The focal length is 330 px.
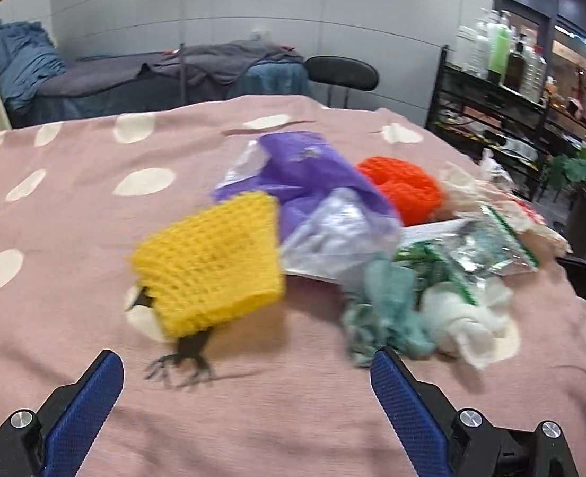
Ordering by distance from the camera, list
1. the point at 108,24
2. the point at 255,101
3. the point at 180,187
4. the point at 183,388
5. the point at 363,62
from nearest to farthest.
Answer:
the point at 183,388
the point at 180,187
the point at 255,101
the point at 363,62
the point at 108,24

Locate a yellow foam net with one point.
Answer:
(212, 266)

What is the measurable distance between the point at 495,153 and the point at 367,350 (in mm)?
772

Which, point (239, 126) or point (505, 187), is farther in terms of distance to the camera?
point (239, 126)

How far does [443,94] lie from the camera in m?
0.807

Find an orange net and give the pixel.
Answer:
(403, 184)

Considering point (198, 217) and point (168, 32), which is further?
point (168, 32)

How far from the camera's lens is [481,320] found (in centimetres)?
16.4

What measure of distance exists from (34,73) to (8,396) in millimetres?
1847

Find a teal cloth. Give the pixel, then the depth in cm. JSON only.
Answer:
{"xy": [387, 314], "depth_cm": 14.9}

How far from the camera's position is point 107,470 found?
9.9cm

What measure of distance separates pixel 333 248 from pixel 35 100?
1.780 meters

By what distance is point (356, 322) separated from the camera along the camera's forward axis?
16.0 centimetres

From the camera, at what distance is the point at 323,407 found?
0.137 meters

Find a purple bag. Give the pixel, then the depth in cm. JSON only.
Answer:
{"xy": [299, 176], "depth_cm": 22.0}

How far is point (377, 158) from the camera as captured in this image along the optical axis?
0.312 m

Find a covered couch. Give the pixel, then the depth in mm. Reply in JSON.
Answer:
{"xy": [151, 75], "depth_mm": 874}

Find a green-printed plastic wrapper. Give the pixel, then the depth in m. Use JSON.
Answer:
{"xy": [464, 255], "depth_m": 0.194}

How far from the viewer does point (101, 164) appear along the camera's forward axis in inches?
13.93

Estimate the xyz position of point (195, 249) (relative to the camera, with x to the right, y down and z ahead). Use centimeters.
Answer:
(-5.4, 0.6, 17.8)

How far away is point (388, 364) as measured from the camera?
3.95 inches

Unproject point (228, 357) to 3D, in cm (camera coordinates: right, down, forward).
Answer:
(-3.2, 6.1, 15.8)

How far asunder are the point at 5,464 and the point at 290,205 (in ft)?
0.665
